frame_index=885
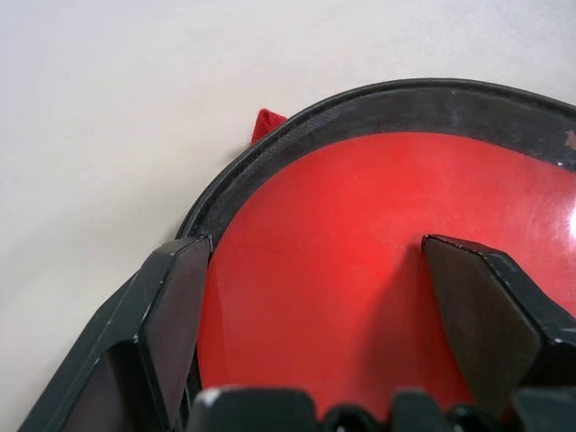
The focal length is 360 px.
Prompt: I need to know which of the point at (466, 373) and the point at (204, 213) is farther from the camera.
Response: point at (204, 213)

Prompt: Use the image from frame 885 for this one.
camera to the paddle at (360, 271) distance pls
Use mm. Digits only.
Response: 107

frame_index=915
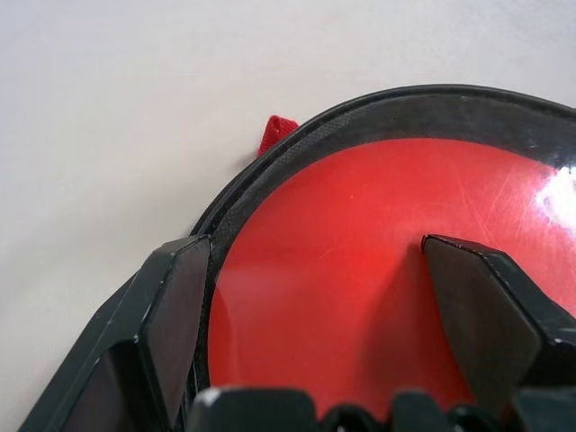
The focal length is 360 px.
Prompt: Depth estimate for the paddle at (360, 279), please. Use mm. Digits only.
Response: 107

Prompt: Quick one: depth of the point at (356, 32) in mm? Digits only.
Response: 180

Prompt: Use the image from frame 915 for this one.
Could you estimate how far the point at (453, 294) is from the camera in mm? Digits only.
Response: 90

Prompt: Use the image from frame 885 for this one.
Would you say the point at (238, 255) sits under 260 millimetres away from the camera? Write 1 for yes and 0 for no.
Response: 1

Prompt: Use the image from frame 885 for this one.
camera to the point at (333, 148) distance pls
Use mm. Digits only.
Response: 124

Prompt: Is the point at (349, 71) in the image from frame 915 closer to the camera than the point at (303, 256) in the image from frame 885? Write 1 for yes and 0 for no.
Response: 0

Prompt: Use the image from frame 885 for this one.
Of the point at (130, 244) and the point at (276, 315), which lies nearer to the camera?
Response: point at (276, 315)

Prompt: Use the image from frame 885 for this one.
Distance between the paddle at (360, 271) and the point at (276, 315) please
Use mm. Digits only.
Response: 28

